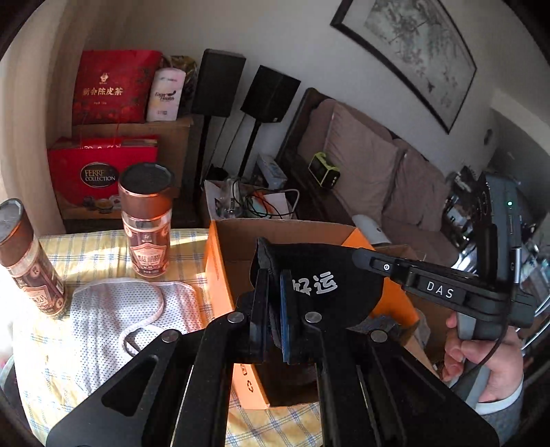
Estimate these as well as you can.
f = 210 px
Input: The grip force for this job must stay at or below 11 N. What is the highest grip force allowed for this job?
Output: 11 N
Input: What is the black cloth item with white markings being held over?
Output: an open orange box
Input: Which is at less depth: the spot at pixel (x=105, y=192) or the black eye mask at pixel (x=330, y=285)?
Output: black eye mask at pixel (x=330, y=285)
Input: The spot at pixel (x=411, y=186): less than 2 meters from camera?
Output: yes
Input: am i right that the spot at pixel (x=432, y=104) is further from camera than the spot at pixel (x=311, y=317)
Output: yes
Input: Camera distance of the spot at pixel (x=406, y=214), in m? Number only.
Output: 1.338
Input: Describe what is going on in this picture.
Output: A gripper holds a black cloth item with white markings over an open orange box on a table, while a hand works a second gripper from the right.
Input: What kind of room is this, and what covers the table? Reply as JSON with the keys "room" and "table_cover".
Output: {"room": "living room", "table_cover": "checked tablecloth"}
